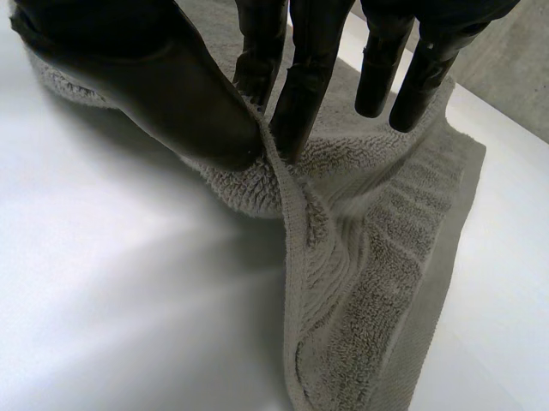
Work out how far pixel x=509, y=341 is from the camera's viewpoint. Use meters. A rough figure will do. 0.20
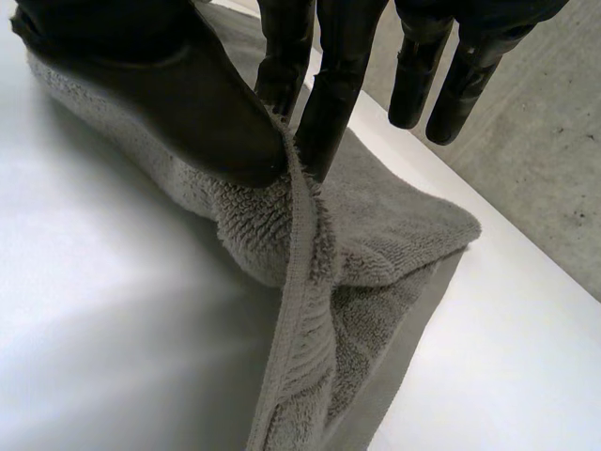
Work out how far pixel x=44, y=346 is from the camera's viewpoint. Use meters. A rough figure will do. 0.14
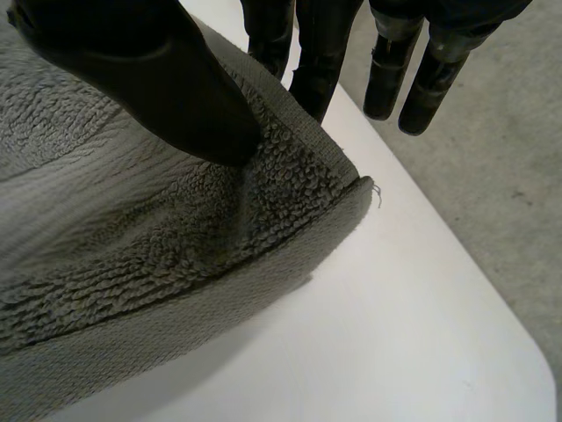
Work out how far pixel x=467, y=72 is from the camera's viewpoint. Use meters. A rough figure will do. 0.49
